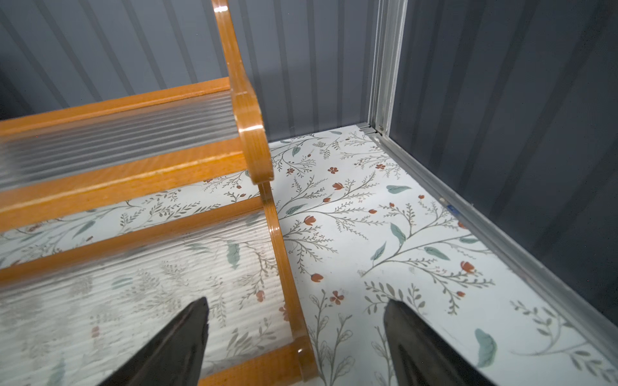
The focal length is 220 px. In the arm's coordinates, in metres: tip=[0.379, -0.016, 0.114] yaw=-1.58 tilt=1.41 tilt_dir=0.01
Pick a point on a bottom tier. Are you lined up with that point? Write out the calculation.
Bottom tier: pixel (78, 319)
Going straight down, the gripper lands: below the picture
Error right in the picture ≈ -0.224 m
Error up in the picture ≈ 0.050 m
Picture right, in the arm's axes = (cos(yaw), sin(yaw)) = (cos(-1.58), sin(-1.58)) = (-0.009, -1.000)
Picture up, in the arm's axes = (-sin(yaw), cos(yaw)) = (1.000, -0.009)
Move = error right * picture right + error up * picture up = -0.224 * (-0.009, -1.000) + 0.050 * (1.000, -0.009) = (0.052, 0.224) m
New position = tip + move = (0.379, -0.016) + (0.052, 0.224) = (0.431, 0.208) m
Length of the move = sqrt(0.052^2 + 0.224^2) = 0.230 m
Lined up (within 0.02 m)? 0.230 >= 0.02, so no
